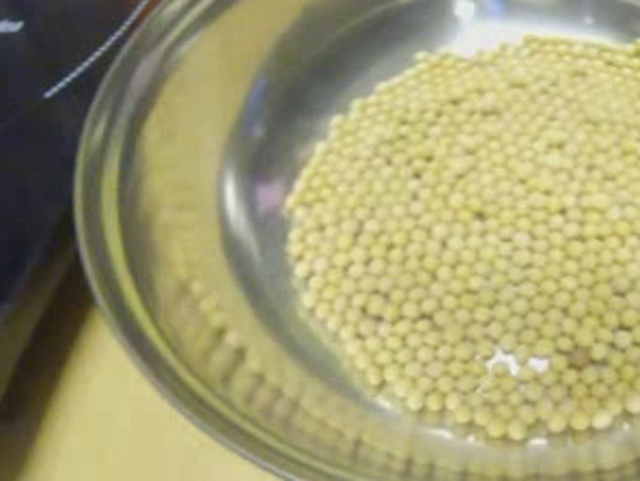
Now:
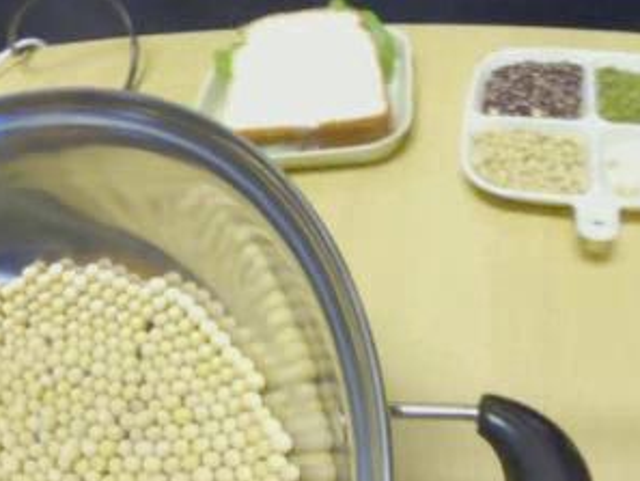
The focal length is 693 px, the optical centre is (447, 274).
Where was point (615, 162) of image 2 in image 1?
out of view
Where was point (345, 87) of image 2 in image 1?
out of view
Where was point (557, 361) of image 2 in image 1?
out of view
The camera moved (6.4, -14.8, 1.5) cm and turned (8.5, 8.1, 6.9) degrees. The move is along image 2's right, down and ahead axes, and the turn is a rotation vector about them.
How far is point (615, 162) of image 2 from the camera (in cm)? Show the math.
In image 1: out of view, so can't triangulate
Depth by eye ~ 40.6 cm
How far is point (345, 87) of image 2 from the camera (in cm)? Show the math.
In image 1: out of view, so can't triangulate
Depth by eye ~ 42.5 cm
